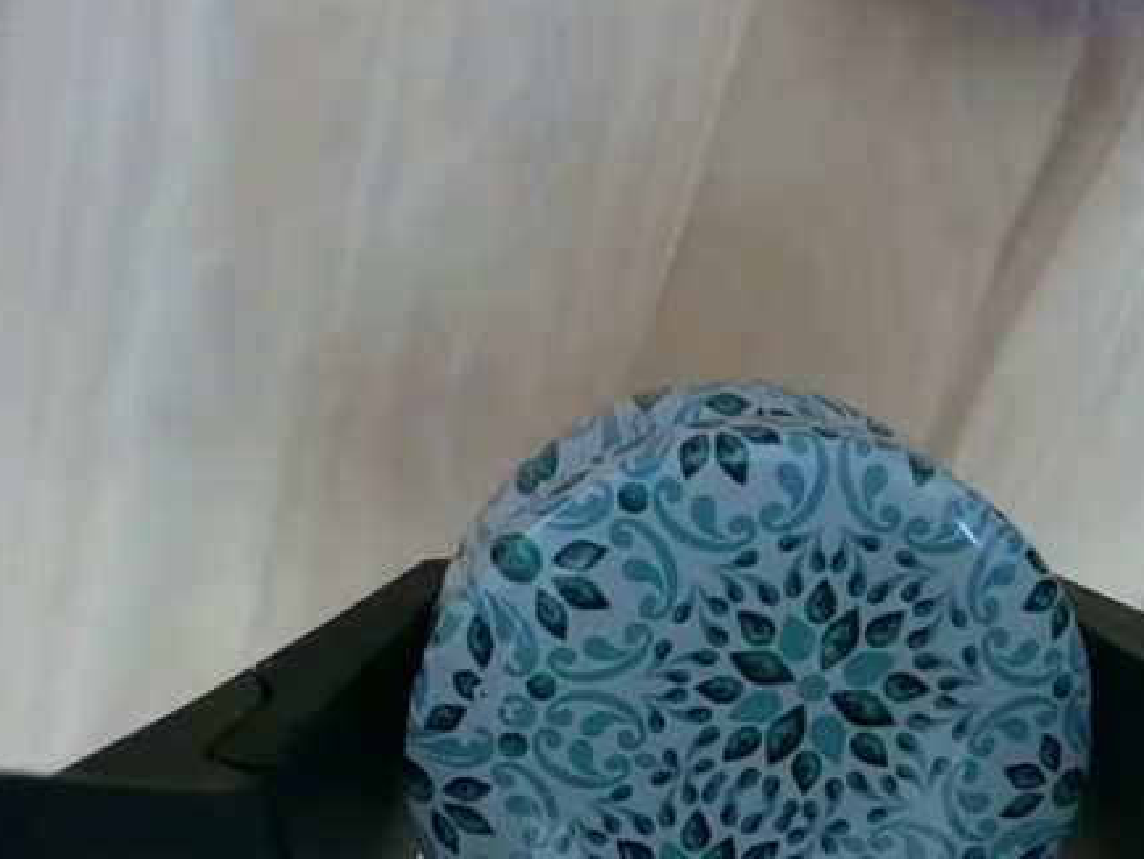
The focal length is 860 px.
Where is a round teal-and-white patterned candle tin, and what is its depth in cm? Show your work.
Position in the image: (747, 644)
Edges: (428, 641), (1082, 641)
Size in the image = 1082 - 428 = 654 px
Physical size ≈ 5.7 cm
Depth = focal length * physical size / size in the image = 860 * 5.7 / 654 = 7.5 cm
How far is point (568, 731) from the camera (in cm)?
7.4
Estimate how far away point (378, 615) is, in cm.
8.7
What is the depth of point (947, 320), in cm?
13.1
